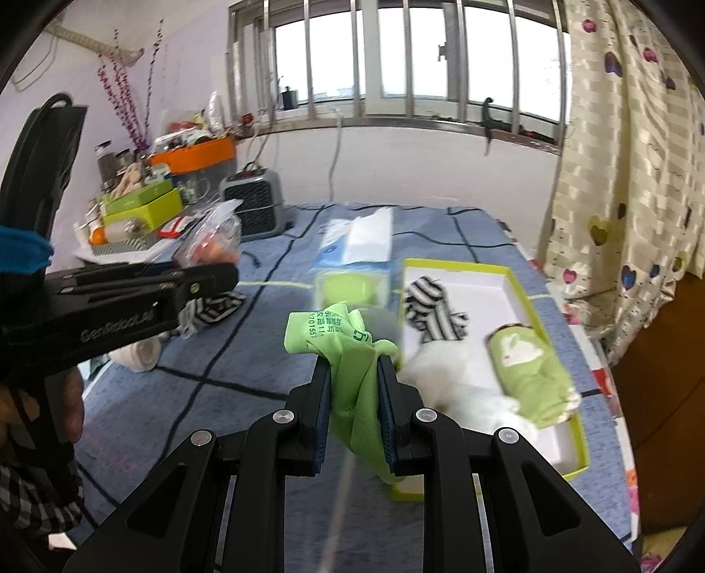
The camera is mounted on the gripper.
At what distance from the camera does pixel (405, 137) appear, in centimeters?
Roughly 60.3 cm.
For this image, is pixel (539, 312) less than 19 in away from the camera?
Yes.
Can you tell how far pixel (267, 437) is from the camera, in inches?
Roughly 2.6 in.
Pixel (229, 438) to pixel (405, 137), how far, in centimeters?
Roughly 72.0 cm.
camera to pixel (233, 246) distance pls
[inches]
Roughly 6.1 in.
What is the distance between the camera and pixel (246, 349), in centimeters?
Roughly 26.7 cm.
